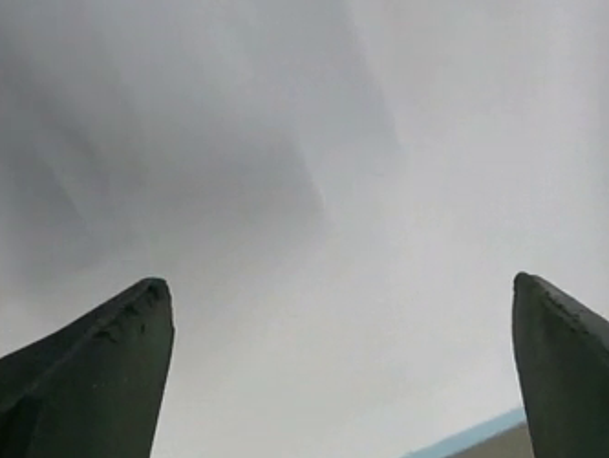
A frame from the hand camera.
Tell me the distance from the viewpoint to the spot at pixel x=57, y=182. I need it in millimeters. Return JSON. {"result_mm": 153}
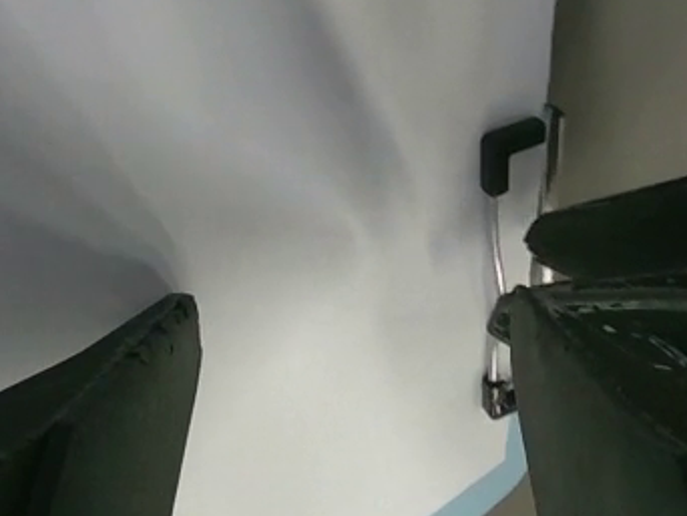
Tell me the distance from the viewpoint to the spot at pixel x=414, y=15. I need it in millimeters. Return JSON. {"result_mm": 152}
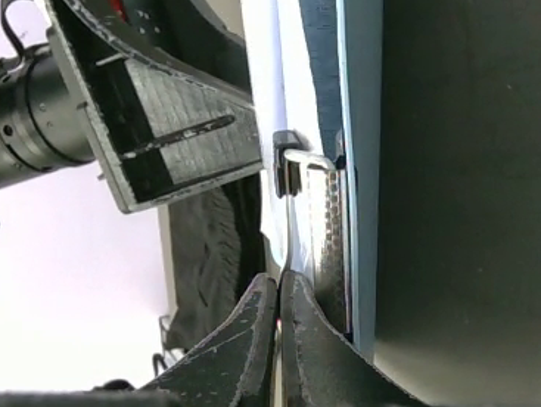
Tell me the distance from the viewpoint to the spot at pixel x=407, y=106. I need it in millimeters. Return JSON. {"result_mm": 257}
